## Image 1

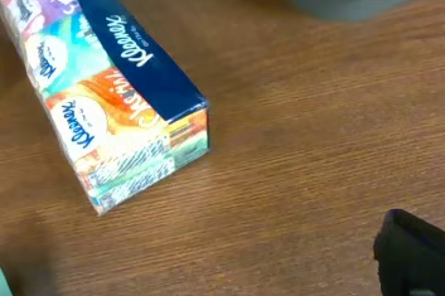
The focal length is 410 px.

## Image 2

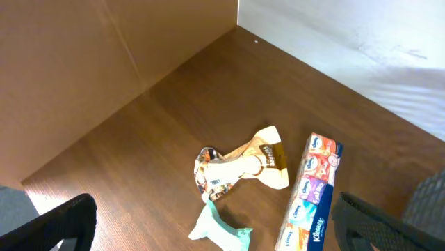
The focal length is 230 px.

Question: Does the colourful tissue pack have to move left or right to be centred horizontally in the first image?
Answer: right

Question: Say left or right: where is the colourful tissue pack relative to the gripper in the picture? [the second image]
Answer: right

